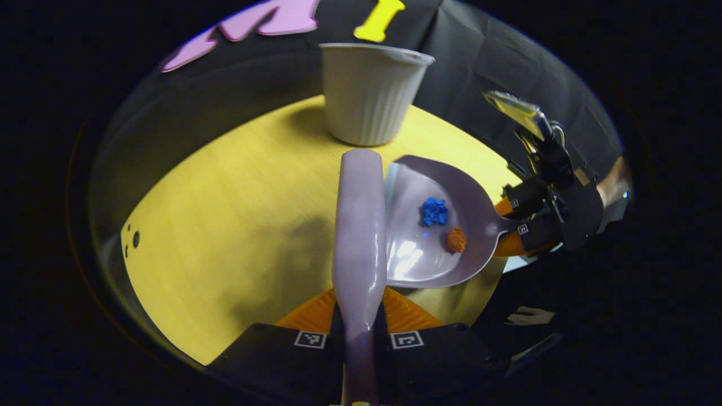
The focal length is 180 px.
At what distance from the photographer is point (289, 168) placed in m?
0.31

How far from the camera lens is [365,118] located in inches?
11.59

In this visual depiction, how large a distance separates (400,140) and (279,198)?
0.997 feet

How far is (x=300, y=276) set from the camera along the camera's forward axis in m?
0.22

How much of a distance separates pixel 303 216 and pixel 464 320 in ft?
1.07

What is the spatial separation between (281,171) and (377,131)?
0.667 feet

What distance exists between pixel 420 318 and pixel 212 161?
0.48 meters

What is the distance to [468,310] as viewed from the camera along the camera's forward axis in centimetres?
20.8

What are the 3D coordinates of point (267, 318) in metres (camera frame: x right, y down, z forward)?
(-0.128, 0.175, 0.179)

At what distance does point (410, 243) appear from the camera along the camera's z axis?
262mm

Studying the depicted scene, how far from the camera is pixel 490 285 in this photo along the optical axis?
227 millimetres

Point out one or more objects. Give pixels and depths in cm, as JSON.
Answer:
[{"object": "broom", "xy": [360, 225], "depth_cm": 11.8}, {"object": "blue scrap", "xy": [432, 211], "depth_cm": 28.2}, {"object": "bin", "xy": [369, 93], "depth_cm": 23.7}, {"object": "table", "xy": [225, 225], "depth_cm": 23.6}]

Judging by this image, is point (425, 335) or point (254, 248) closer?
point (425, 335)

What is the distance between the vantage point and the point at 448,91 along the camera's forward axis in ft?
1.91

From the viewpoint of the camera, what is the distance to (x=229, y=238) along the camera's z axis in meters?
0.23

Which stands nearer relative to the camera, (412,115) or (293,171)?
(293,171)

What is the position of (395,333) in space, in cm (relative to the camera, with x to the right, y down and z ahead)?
(1.8, 7.4, 6.9)
